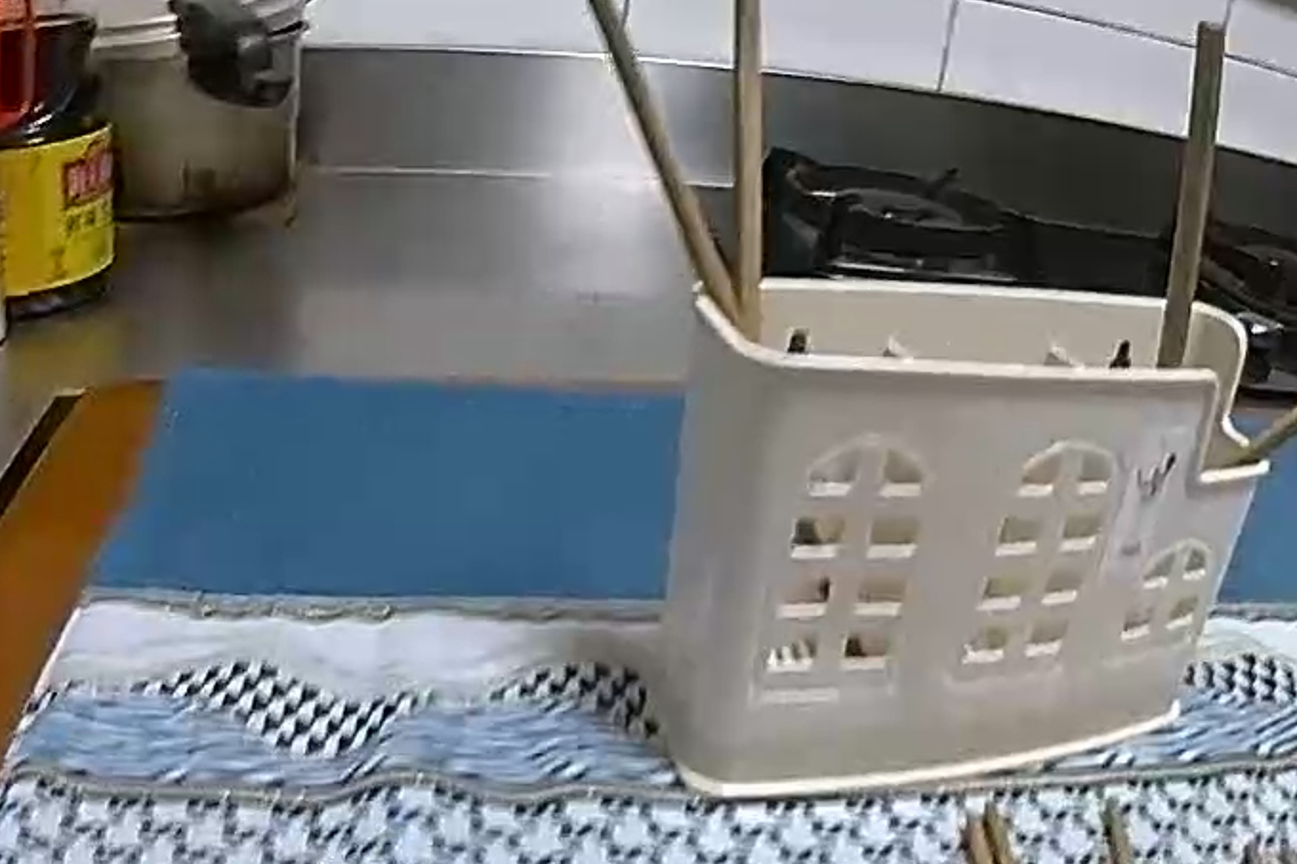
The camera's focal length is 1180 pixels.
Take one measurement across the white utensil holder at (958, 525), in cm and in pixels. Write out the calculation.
Actual size: about 15.6 cm
Opposite edges: (953, 775), (974, 288)
Size in the image = sqrt((974 - 953)^2 + (775 - 288)^2) = 487 px
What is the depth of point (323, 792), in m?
0.329
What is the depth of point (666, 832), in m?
0.339
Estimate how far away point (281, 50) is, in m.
0.816
